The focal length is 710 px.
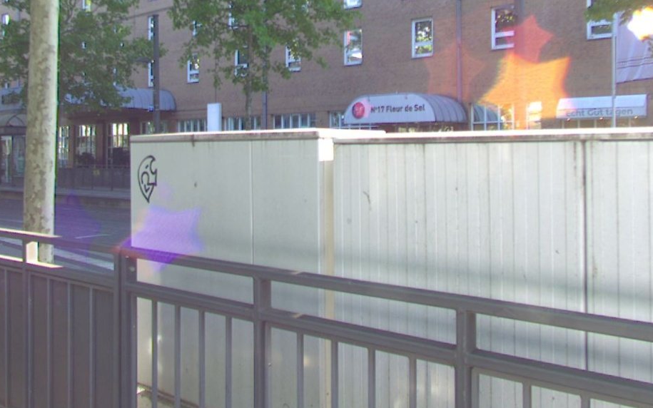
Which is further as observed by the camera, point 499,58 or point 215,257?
point 499,58

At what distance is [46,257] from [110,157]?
36892mm

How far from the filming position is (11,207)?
2326cm

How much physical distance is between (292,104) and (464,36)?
33.2 ft

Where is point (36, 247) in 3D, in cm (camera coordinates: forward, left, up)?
(1051, 439, -65)

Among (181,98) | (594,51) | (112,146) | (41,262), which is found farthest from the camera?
(112,146)

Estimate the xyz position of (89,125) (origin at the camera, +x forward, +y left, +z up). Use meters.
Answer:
(48.89, 16.82, 5.31)

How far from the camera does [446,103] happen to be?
3040cm

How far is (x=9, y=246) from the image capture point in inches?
414

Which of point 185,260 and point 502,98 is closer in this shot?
point 185,260

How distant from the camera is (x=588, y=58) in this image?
2804 centimetres

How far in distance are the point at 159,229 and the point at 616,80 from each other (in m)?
15.3

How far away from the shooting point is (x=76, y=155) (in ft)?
166

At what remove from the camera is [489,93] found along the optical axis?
100ft

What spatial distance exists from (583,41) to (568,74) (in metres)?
1.32

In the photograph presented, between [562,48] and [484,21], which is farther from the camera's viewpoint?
[484,21]

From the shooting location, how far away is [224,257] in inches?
446

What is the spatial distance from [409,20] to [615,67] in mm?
9222

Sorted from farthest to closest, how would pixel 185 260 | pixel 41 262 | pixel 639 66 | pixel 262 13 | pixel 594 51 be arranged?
1. pixel 594 51
2. pixel 639 66
3. pixel 262 13
4. pixel 185 260
5. pixel 41 262

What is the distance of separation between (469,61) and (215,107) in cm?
1570

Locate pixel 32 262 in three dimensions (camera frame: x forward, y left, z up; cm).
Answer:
(937, 397, -77)

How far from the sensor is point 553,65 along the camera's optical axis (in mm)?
28850

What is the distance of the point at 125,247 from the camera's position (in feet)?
40.2
